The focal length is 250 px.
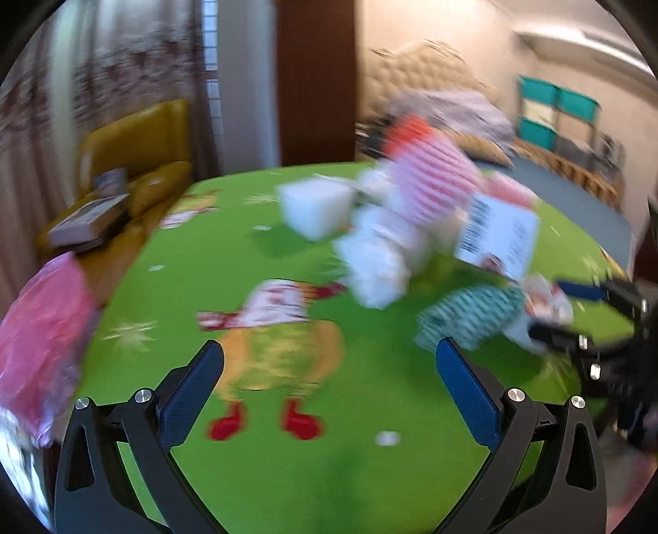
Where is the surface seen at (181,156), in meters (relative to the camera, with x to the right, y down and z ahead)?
(-0.865, -0.664, 1.159)

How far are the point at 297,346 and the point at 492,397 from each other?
130 mm

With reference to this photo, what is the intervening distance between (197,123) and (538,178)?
221.1 cm

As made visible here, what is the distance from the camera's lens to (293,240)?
273 millimetres

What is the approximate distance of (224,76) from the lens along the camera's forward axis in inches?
40.99

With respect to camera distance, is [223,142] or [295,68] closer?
[295,68]

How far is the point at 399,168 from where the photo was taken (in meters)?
0.184

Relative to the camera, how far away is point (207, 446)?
0.108 metres

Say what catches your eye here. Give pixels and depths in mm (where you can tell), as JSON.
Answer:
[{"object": "teal rag", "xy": [469, 316], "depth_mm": 144}, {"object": "pink plastic bag", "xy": [41, 345]}]

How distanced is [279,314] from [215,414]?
9.1cm

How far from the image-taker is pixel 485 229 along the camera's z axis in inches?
5.38

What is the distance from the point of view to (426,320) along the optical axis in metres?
0.158

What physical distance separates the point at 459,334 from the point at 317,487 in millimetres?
126

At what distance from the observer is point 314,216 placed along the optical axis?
25.1 cm

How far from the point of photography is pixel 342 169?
19.07 inches

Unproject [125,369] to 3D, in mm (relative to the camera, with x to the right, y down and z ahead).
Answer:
(-163, 78, 139)

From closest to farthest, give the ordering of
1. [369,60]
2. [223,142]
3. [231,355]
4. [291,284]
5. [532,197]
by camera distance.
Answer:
[231,355] → [291,284] → [532,197] → [223,142] → [369,60]

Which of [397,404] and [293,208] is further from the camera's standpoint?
[293,208]
